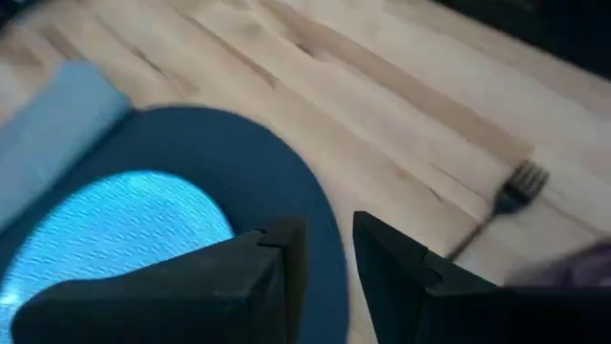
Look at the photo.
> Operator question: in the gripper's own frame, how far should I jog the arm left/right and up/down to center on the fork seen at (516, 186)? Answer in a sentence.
It's 16.3 cm right and 4.3 cm down in the gripper's frame.
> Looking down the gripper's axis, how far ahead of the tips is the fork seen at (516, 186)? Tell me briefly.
13.5 cm in the pointing direction.
